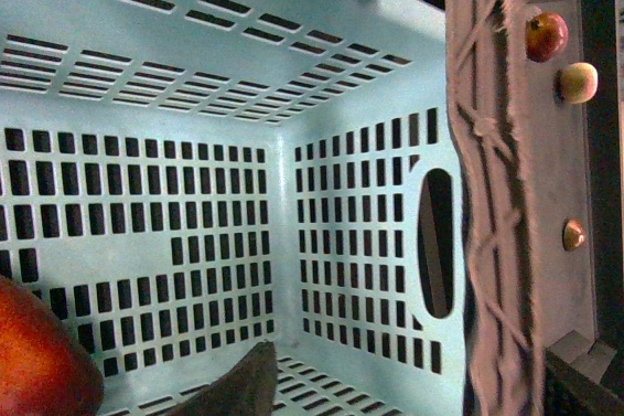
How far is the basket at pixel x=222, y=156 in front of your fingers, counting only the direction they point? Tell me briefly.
Close to 27.2 cm.
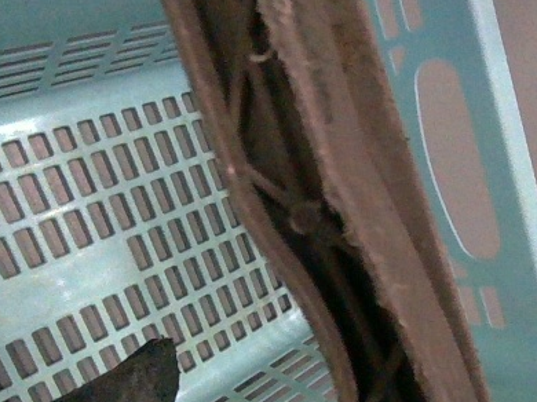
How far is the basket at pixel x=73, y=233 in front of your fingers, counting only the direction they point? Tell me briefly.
Close to 19.4 cm.
